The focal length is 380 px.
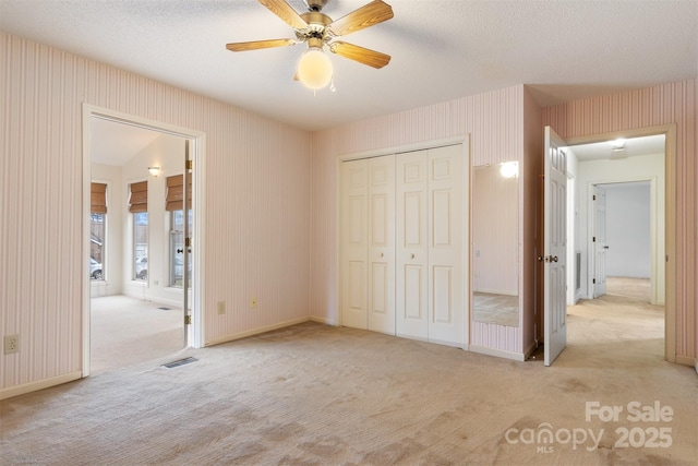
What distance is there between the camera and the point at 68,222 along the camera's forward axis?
2842mm

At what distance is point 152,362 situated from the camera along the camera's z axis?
3299mm

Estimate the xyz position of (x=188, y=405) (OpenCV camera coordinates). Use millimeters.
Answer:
(-1047, 1122, 2471)

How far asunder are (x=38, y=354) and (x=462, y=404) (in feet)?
9.69

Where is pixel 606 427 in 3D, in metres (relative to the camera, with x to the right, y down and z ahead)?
(1.50, 1.13, 2.21)

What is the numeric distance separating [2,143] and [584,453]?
13.0ft

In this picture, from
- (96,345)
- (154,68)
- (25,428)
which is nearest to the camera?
(25,428)

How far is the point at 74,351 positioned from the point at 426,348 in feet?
9.73

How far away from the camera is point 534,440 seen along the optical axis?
2064mm

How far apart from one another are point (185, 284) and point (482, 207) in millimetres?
3017

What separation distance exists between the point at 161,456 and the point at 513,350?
2.86 metres

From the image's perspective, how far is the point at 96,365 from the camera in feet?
10.6

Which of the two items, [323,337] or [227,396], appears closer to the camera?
[227,396]

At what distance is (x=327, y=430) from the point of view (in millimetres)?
2156

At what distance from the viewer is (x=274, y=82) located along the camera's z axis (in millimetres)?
3348

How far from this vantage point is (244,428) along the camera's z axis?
218 cm

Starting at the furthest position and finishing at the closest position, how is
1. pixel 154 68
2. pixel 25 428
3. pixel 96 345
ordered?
1. pixel 96 345
2. pixel 154 68
3. pixel 25 428

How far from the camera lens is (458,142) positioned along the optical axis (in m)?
3.81

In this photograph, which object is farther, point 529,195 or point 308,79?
point 529,195

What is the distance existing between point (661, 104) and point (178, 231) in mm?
6282

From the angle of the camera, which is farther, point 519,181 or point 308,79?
point 519,181

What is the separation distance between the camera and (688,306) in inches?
130

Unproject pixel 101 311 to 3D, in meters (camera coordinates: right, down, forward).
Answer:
(-3.53, 1.12, 5.43)
